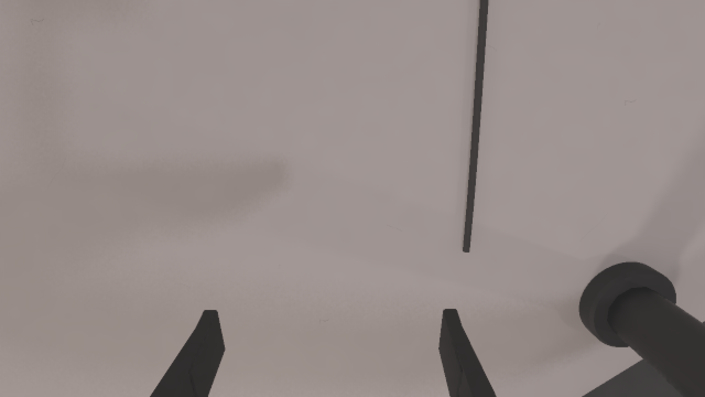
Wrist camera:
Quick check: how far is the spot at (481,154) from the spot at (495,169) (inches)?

~0.8 inches

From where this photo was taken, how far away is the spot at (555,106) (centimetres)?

~35.6 centimetres

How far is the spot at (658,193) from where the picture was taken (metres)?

~0.388 metres

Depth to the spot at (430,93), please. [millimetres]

~345 millimetres

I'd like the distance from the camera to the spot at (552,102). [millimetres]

~354 millimetres

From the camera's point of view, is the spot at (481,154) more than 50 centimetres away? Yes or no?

no

